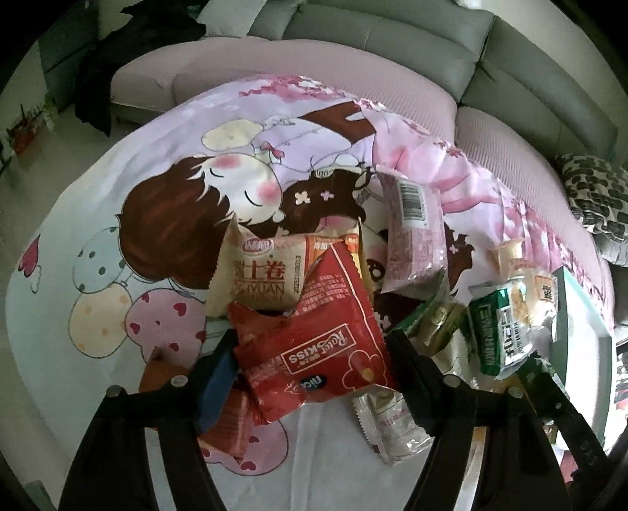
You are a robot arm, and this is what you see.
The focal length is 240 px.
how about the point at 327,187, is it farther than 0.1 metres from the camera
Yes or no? yes
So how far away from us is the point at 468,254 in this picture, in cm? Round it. about 20 centimetres
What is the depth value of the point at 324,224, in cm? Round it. about 19 centimetres
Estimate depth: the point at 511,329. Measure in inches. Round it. about 5 inches
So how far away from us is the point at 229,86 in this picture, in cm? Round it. about 28 centimetres
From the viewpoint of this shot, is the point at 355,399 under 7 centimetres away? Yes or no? no
